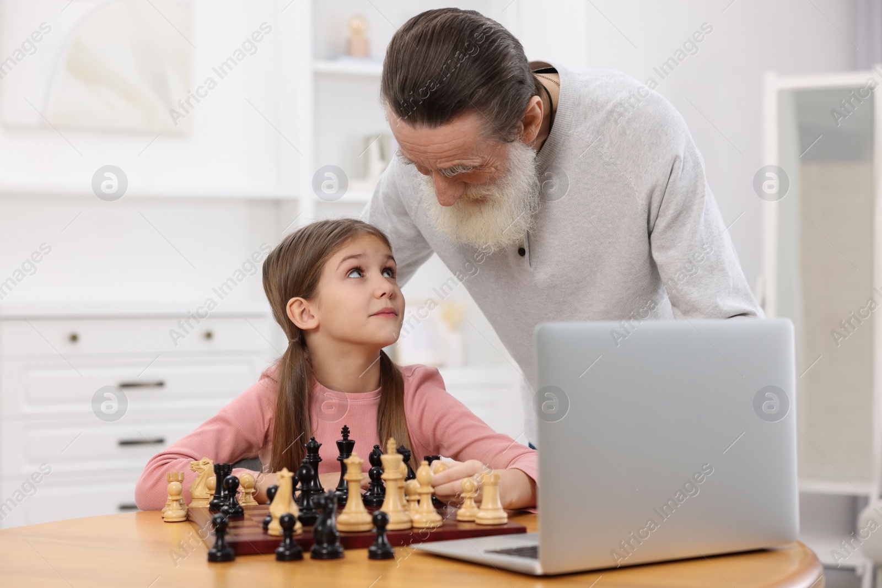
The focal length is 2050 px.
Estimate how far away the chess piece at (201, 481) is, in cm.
219.0
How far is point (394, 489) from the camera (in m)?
2.034
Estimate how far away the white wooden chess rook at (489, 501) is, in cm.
204.7
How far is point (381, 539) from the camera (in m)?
1.944
